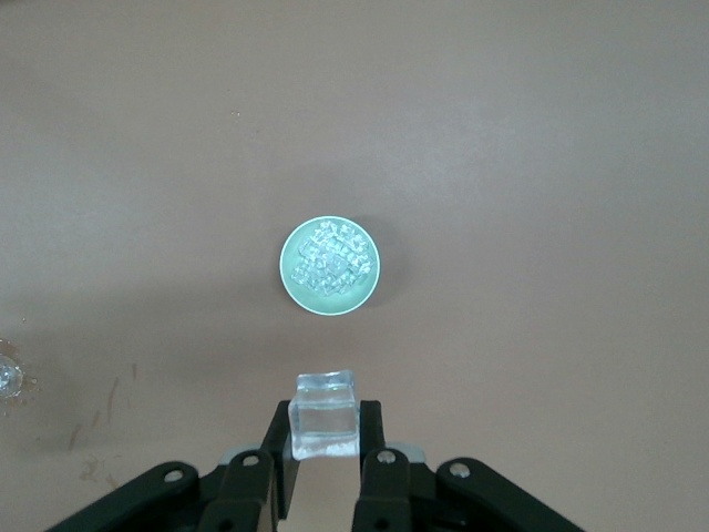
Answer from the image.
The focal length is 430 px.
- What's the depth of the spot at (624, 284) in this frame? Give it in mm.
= 611
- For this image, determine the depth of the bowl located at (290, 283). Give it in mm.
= 592
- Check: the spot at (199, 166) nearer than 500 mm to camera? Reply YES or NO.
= NO
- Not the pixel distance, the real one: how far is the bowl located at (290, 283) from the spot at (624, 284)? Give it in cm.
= 47.6
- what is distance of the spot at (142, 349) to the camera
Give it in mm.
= 653
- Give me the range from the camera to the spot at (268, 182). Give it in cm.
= 61.4
